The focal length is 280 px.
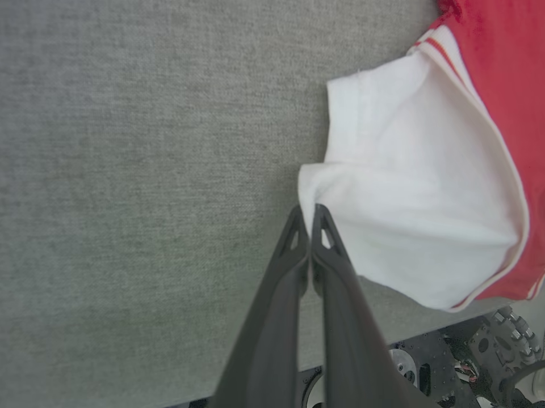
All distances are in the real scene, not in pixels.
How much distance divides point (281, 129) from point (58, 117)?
7.7 centimetres

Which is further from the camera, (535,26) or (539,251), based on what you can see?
(539,251)

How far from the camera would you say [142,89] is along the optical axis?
0.100 m

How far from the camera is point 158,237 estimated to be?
0.111 meters

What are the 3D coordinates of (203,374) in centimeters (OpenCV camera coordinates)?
(-3.2, 7.9, 13.3)

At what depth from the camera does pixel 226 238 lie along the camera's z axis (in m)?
0.117

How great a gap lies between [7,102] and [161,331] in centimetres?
9.8

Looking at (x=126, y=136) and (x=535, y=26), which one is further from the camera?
(x=535, y=26)

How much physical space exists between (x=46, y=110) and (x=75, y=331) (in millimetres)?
81

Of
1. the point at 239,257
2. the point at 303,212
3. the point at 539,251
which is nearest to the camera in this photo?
the point at 303,212

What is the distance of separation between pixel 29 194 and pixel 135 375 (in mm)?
84

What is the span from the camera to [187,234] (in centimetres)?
11.3

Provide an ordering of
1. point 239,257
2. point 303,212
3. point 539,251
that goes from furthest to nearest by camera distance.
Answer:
1. point 539,251
2. point 239,257
3. point 303,212

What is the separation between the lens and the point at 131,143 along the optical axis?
0.335 ft

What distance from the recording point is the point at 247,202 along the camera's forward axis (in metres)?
0.116

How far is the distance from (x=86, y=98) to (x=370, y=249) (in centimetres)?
12.4

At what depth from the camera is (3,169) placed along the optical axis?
0.094 metres

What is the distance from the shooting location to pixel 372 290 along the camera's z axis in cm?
14.8

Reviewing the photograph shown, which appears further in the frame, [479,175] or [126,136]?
[479,175]

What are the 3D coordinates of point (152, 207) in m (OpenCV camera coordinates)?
(-0.045, 0.001, 0.108)

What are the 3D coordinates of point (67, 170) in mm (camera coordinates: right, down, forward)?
(-70, -12, 99)

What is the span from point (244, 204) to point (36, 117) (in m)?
0.075

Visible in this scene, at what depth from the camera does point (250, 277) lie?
0.124m
